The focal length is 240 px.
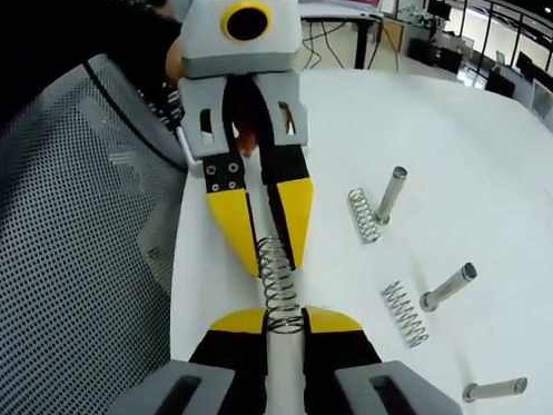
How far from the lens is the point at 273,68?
13.8cm

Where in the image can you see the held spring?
(278, 283)

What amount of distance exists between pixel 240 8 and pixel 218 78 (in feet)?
0.175

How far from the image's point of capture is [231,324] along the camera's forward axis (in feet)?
0.294

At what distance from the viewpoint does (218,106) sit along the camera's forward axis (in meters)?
0.132

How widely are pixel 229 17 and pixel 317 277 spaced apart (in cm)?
18.1

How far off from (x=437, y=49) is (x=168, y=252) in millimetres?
5081

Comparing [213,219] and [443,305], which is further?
[213,219]

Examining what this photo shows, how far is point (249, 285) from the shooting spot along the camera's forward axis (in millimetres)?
171

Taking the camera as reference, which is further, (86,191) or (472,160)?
(472,160)

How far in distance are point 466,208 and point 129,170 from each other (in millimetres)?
356

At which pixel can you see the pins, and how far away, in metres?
[448, 287], 0.117 metres

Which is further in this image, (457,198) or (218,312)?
(457,198)

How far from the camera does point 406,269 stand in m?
0.168

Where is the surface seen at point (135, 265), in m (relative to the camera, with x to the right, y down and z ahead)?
(-0.120, 0.049, 0.171)

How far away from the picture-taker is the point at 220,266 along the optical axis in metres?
0.183

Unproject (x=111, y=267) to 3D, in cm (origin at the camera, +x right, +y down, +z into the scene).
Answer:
(-12.7, 4.6, 14.6)

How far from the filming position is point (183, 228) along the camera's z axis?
0.210 m

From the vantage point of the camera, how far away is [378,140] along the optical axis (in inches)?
11.29
